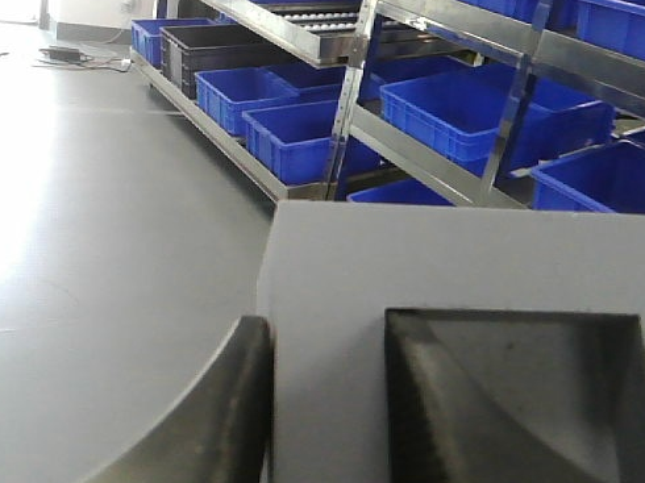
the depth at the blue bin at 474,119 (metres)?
about 2.10 metres

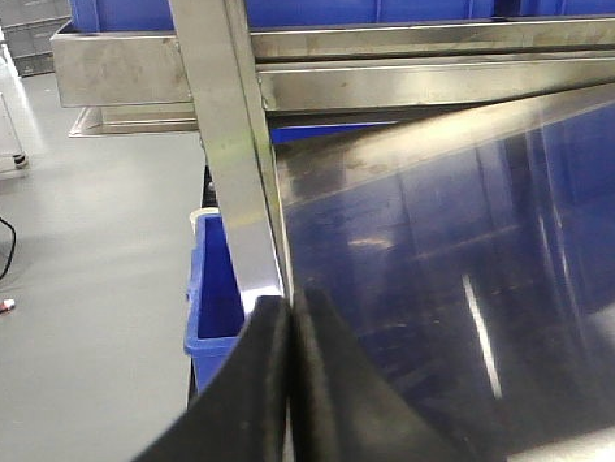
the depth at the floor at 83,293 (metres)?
about 2.00 metres

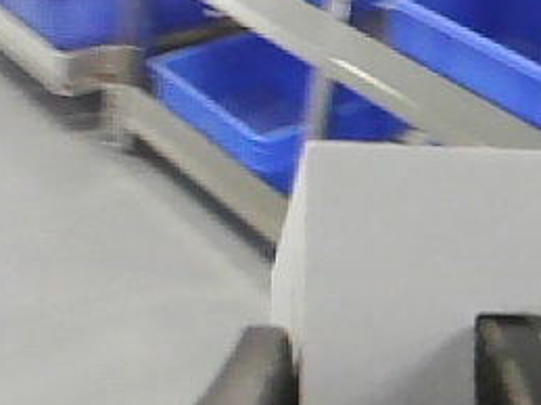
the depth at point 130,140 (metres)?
about 2.55 metres

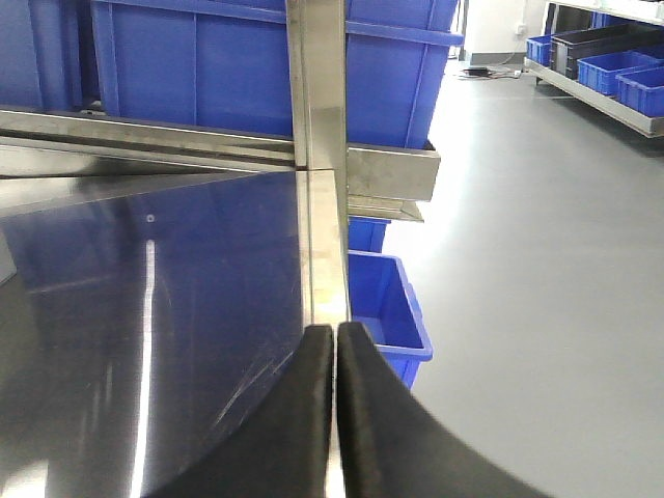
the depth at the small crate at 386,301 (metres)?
about 1.25 metres

